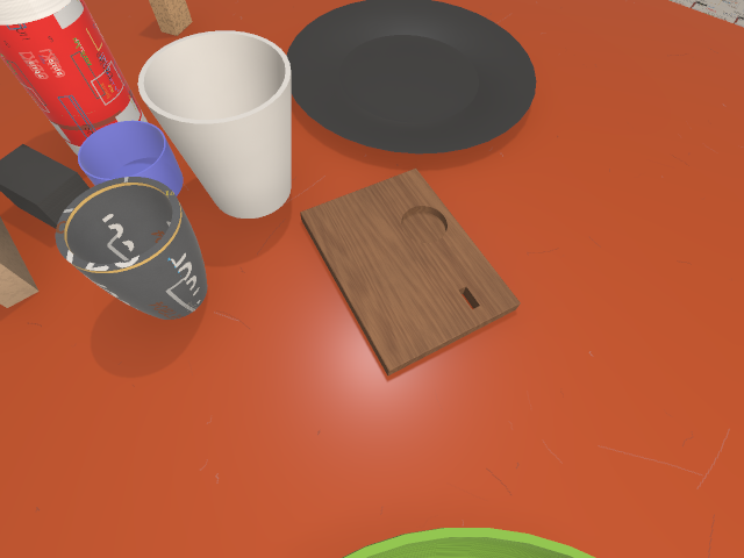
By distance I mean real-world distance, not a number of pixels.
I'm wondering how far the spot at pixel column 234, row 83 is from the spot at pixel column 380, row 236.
Roughly 140mm
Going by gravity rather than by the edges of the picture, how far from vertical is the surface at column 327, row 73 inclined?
Roughly 70 deg
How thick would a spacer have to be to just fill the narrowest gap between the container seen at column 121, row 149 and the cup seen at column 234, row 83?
Roughly 17mm
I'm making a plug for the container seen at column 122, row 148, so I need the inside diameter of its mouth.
Roughly 54mm
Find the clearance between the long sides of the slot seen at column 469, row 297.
Roughly 6mm
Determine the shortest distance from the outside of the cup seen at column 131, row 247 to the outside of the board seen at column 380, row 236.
Roughly 71mm
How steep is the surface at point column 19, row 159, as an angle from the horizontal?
Roughly 0 deg
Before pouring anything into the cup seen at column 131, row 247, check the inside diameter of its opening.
Roughly 50mm
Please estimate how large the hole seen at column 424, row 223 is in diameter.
Roughly 32mm
